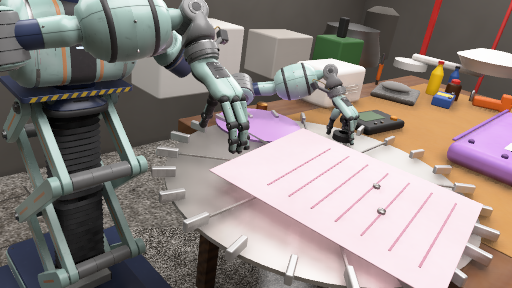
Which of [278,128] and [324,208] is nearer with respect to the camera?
[324,208]

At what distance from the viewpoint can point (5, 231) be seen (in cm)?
178.6

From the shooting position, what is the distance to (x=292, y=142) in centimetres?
114.1

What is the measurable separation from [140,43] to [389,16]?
2.520 m

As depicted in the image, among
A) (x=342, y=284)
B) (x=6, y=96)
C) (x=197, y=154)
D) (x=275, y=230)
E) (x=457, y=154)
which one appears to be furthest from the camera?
(x=6, y=96)

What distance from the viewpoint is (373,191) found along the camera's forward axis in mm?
953

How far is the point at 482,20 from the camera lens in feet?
11.124

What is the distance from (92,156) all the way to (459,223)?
0.999 metres

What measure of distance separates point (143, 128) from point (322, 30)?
2057 millimetres

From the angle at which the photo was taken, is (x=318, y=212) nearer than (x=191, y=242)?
Yes

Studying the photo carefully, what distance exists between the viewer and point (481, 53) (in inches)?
95.06

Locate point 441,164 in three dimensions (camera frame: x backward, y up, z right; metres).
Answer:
(-1.278, -0.068, 0.619)

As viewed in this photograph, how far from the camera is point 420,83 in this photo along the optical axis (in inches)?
95.49

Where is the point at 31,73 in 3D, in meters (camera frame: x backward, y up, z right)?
(-0.873, 0.161, -0.511)

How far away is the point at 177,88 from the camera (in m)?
1.529

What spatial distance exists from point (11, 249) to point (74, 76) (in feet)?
2.816

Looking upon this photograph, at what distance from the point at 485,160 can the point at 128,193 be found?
1.783 meters

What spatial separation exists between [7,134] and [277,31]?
56.09 inches

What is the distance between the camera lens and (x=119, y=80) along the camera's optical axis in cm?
111.9

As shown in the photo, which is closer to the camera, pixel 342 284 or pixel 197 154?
pixel 342 284

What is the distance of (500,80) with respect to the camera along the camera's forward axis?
11.110 feet

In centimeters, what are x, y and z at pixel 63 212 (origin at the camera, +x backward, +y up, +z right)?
(-115.1, -20.6, -57.8)

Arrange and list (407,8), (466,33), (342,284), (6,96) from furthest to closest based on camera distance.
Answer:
(407,8) → (466,33) → (6,96) → (342,284)
